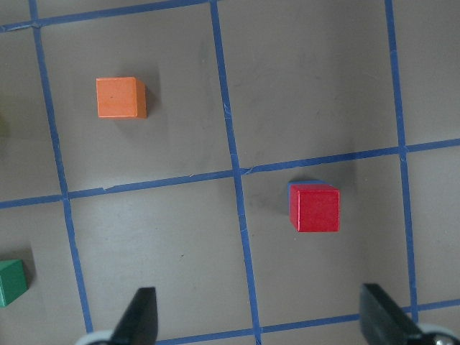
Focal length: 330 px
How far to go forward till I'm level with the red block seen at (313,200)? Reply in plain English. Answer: The fingertips would draw level with the red block seen at (313,200) after a forward move of 8.8 in.
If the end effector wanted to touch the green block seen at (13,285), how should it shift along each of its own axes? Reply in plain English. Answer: In the end effector's own frame, reaching the green block seen at (13,285) takes a move of 12.4 in to the left, 5.2 in down and 11.2 in forward.
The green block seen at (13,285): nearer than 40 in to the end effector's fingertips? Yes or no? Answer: yes
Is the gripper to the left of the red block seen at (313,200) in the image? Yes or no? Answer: yes
